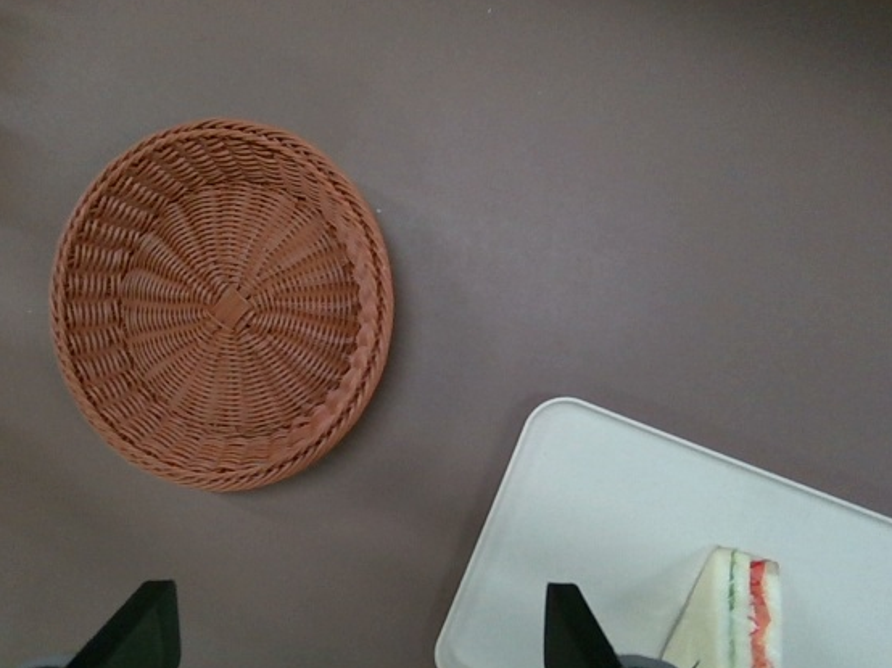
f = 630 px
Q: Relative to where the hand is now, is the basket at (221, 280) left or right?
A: left
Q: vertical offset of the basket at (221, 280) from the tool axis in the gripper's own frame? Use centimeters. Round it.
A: 8 up
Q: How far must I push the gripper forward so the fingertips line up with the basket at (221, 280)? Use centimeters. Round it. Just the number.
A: 39
